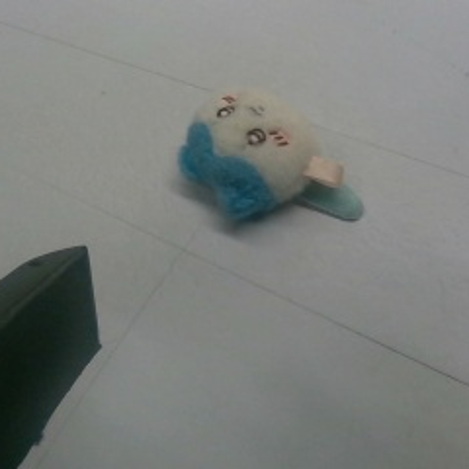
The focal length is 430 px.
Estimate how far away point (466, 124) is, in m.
0.216
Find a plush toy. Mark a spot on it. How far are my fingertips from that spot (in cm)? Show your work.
Where the fingertips would meet: at (298, 258), depth ≈ 11.2 cm
Plush toy: at (258, 153), depth ≈ 17.7 cm
Ahead = object depth − fingertip depth = 17.7 − 11.2 = 6.5 cm
Right of the fingertips ≈ -1.1 cm
Down from the fingertips ≈ -4.0 cm
Straight-line distance = √(ahead² + right² + down²) = √(6.5² + (-1.1)² + (-4.0)²) = 7.7 cm
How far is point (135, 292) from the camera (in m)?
0.183
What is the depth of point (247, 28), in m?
0.267
